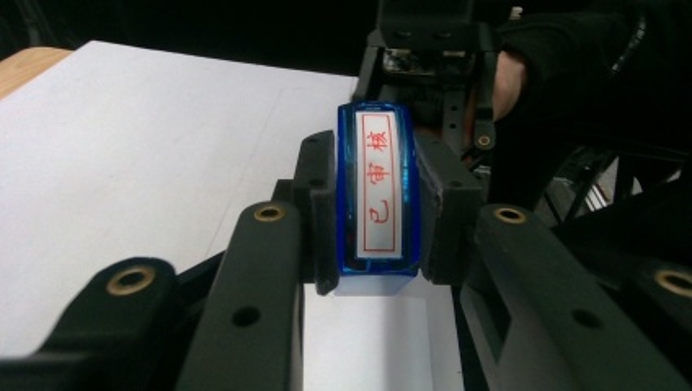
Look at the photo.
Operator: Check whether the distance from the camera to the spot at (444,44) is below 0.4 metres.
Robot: Yes.
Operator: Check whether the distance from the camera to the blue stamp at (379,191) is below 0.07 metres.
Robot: No.
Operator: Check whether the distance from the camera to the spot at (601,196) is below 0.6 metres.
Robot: No.
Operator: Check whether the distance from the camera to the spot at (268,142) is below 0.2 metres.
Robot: No.
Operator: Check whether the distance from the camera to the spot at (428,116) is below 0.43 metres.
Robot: Yes.
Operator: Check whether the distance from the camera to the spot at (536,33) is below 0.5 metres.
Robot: Yes.
